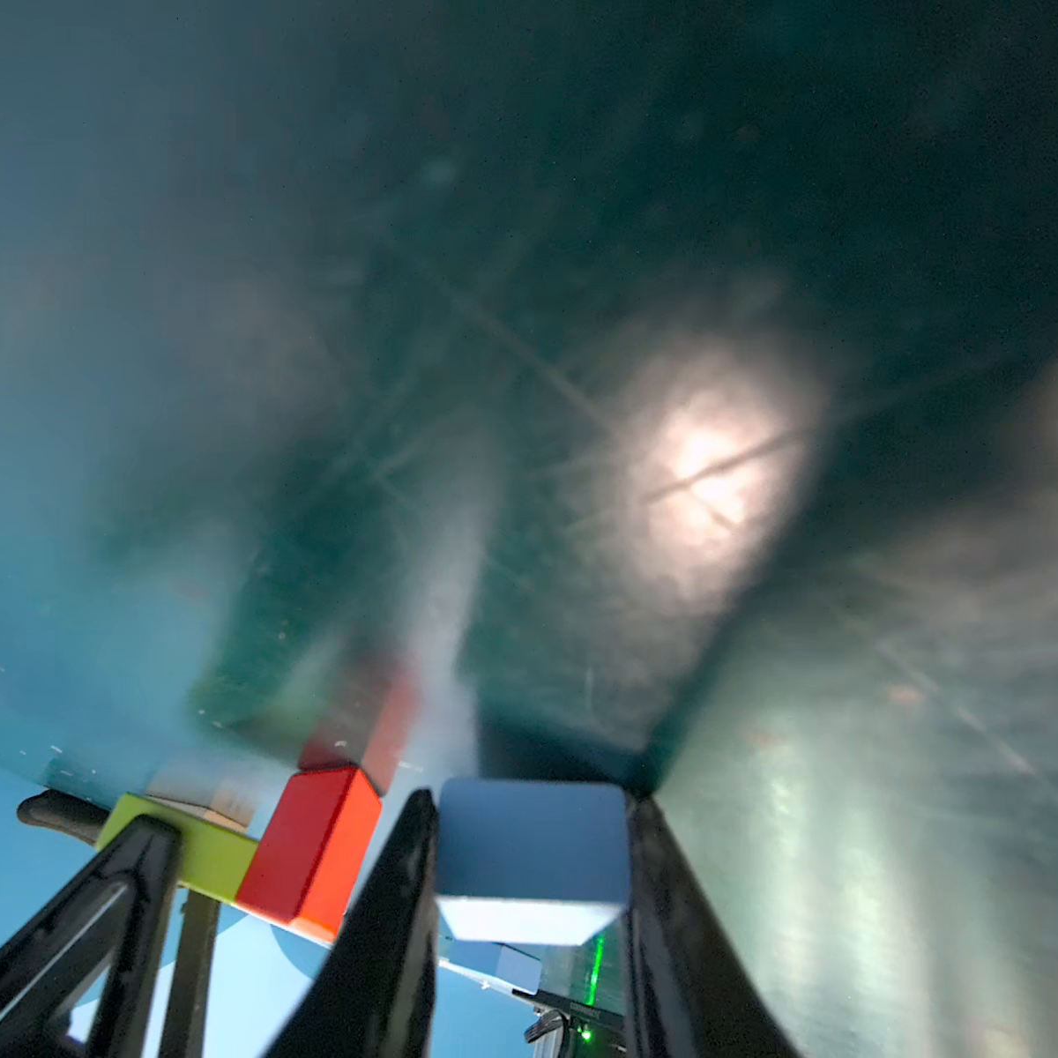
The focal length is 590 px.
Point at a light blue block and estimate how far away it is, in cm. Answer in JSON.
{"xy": [532, 846], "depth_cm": 8.3}
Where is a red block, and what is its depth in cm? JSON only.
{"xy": [309, 857], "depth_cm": 12.9}
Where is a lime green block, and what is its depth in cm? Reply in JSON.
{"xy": [215, 850], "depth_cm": 16.4}
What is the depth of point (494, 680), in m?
0.081
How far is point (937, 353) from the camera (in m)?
0.034
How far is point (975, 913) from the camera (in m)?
0.089
